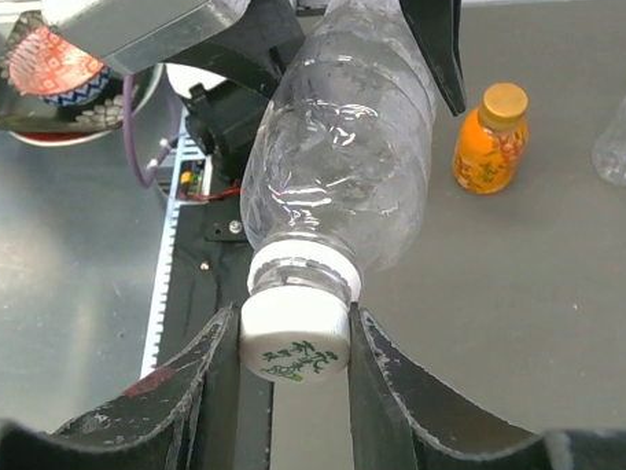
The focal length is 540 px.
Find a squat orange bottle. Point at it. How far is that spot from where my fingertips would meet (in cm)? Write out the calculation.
Where the fingertips would meet: at (297, 319), depth ≈ 14.9 cm
Squat orange bottle: at (493, 139), depth ≈ 49.3 cm
Forward = object depth - fingertip depth = 49.3 - 14.9 = 34.4 cm
Right of the fingertips ≈ 17.1 cm
Down from the fingertips ≈ -11.8 cm
Distance = √(forward² + right² + down²) = √(34.4² + 17.1² + (-11.8)²) = 40.2 cm
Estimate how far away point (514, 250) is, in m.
0.538
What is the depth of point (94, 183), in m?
0.622
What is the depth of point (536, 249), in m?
0.536
